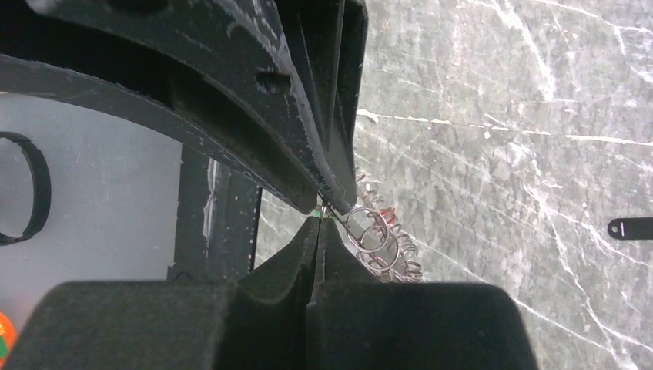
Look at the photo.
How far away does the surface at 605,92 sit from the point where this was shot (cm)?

around 33.5 centimetres

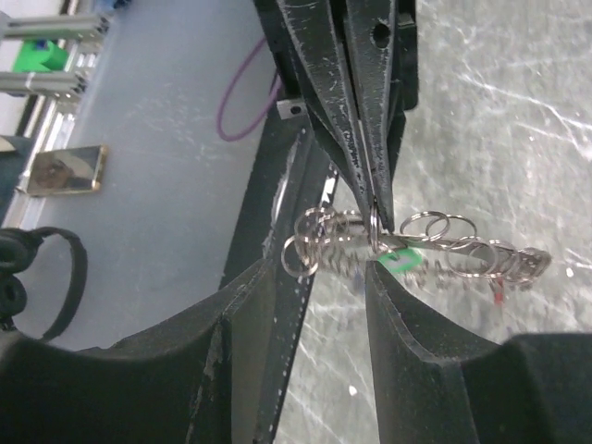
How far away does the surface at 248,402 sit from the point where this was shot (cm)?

around 10.6 centimetres

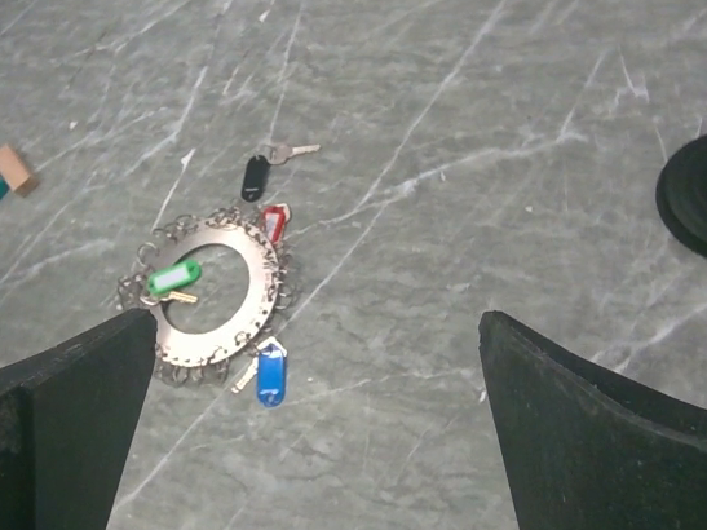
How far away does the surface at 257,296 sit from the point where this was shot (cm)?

around 47.4 centimetres

